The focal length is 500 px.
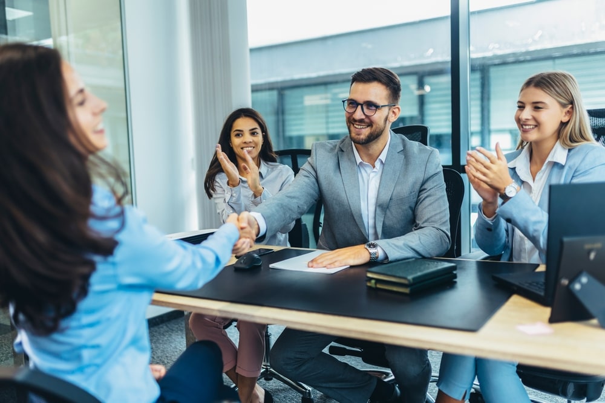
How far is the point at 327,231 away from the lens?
2.23 m

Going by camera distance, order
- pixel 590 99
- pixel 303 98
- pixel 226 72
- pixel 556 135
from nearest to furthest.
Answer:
1. pixel 556 135
2. pixel 590 99
3. pixel 226 72
4. pixel 303 98

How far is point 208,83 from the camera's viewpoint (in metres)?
3.88

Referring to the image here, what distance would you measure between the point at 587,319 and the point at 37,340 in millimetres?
1168

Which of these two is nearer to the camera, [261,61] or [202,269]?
[202,269]

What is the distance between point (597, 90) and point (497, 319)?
8.72 feet

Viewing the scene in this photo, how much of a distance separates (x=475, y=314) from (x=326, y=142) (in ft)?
4.29

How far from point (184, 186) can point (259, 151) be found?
1169 mm

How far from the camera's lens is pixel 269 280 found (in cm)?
155

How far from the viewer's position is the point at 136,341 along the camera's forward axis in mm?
1069

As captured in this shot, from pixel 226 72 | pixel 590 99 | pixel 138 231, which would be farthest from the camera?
pixel 226 72

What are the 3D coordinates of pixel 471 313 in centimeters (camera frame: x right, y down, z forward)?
(39, 26, 117)

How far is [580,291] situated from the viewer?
1.09m

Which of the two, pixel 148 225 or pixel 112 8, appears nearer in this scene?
pixel 148 225

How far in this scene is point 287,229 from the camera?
253 centimetres

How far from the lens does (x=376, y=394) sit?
1951mm

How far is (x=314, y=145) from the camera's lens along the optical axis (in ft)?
7.52

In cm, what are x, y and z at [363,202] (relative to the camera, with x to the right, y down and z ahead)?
(26, 0, 216)

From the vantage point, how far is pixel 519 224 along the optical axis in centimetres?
165

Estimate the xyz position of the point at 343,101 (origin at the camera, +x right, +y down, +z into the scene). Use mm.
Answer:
(178, -437, 2197)

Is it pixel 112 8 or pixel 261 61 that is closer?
pixel 112 8

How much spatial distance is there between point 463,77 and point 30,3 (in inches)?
109

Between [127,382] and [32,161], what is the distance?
475 millimetres
